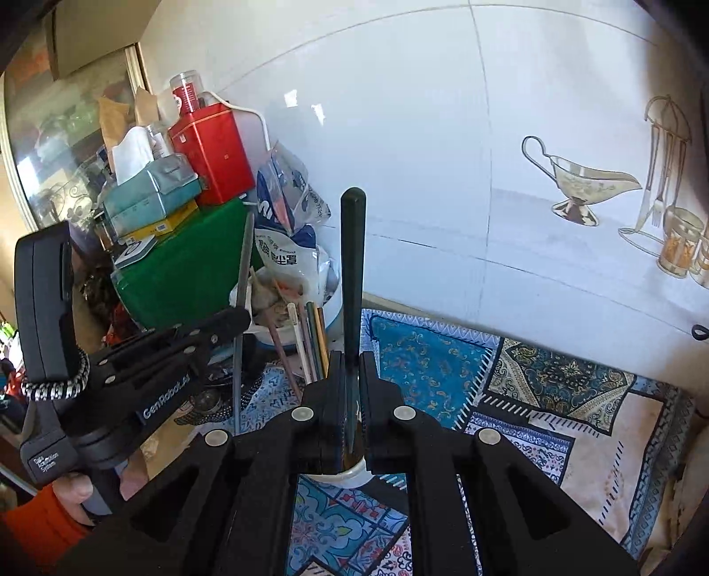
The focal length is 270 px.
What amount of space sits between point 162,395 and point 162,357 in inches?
1.27

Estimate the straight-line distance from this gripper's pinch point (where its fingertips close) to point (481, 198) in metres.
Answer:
0.239

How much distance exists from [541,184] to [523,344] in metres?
0.219

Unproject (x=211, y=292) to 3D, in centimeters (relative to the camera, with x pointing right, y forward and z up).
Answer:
(-25.0, 46.4, 0.1)

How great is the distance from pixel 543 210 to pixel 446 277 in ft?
0.552

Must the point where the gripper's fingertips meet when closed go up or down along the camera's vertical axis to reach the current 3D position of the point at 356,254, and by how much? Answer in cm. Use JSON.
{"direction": "up", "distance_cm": 4.8}

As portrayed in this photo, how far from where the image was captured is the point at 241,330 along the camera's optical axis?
0.178m

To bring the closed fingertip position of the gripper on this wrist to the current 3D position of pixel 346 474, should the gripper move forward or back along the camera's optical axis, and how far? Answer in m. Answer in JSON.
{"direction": "forward", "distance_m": 0.097}

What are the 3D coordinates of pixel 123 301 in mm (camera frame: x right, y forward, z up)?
(-372, 344, -14)

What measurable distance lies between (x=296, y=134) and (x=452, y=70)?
244 mm

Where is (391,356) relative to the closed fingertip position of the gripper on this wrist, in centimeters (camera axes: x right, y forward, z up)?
(7.2, 30.5, -6.8)

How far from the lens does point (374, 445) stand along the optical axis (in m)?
0.069

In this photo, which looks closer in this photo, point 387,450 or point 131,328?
point 387,450

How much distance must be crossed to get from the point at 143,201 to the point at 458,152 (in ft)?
1.583

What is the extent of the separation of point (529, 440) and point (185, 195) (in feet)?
2.195

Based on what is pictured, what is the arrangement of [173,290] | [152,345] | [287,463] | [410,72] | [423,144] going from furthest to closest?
[173,290] → [423,144] → [410,72] → [152,345] → [287,463]

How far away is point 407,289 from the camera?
1.400 ft

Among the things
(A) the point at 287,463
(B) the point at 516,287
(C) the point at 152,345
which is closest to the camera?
(A) the point at 287,463

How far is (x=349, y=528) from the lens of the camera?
24.3 centimetres

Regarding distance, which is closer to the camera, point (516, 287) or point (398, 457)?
point (398, 457)

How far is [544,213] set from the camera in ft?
0.718

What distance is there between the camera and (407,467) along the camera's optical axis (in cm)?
6.5

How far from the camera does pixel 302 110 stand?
0.316 m

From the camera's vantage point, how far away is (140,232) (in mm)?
416

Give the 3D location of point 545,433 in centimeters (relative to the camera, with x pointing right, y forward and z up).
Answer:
(27.5, 26.6, -19.4)

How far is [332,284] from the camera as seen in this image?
0.432 m

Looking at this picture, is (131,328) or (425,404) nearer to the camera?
(425,404)
